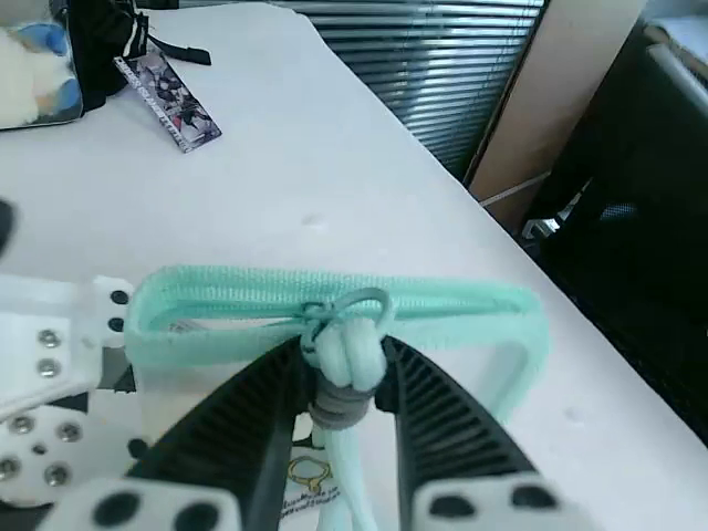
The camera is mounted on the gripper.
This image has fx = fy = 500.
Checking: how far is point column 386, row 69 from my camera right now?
Somewhere near 90.8 centimetres.
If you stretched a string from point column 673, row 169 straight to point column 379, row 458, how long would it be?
Estimated: 39.4 centimetres.
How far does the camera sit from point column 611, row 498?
Its depth is about 37.1 centimetres.
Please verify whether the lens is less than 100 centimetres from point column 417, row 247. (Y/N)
Y.
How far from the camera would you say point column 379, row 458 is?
I'd estimate 33.4 centimetres.
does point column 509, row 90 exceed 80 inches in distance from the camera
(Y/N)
N.
